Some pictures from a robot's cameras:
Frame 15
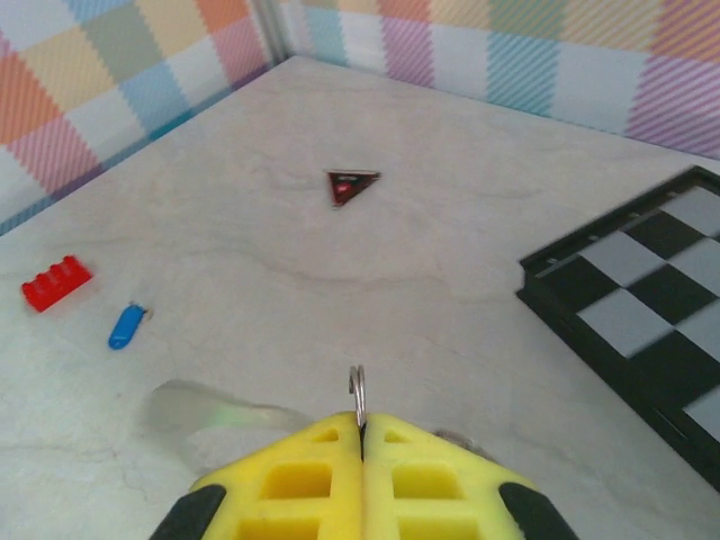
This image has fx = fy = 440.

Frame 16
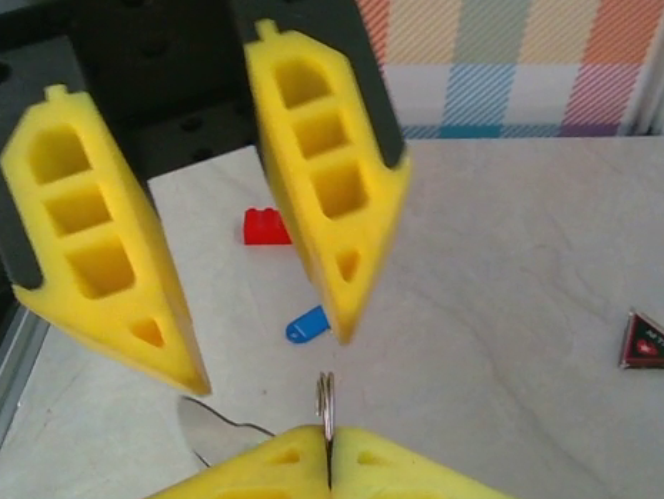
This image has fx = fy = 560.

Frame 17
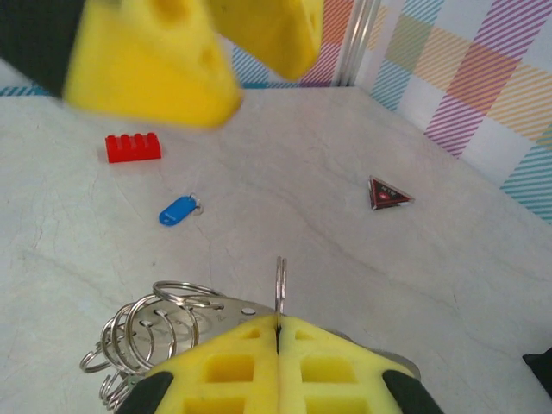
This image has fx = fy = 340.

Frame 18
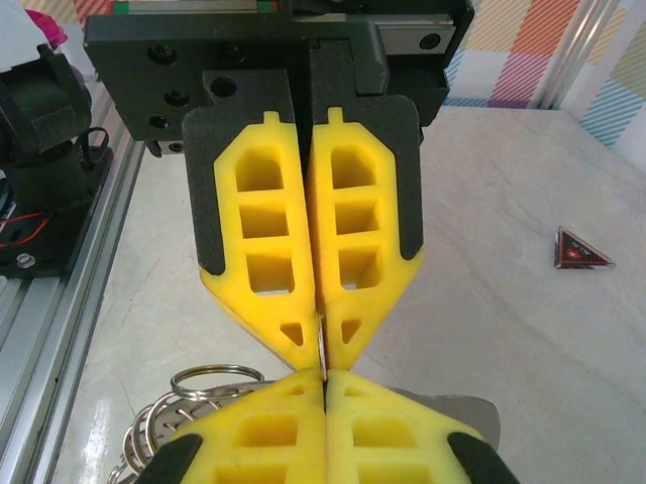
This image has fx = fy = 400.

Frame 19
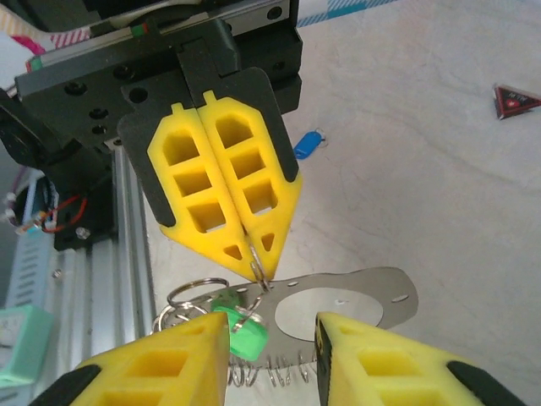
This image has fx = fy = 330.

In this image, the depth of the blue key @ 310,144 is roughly 418 millimetres.
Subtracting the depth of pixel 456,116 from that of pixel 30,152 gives -99 millimetres.
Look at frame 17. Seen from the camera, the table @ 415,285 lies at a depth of 351 millimetres.
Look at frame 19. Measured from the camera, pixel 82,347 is 301 millimetres away.
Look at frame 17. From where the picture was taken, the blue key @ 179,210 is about 368 millimetres away.
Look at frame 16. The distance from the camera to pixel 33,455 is 362 millimetres.
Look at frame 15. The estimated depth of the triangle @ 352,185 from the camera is 493 millimetres.
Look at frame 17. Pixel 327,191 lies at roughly 451 millimetres from the camera.
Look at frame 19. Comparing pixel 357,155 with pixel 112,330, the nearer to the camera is pixel 112,330.
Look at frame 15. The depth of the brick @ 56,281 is 475 millimetres.
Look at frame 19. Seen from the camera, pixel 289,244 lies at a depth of 341 millimetres.
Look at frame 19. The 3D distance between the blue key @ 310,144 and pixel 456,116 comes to 194 millimetres.
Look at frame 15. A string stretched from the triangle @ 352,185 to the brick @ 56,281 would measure 339 millimetres.
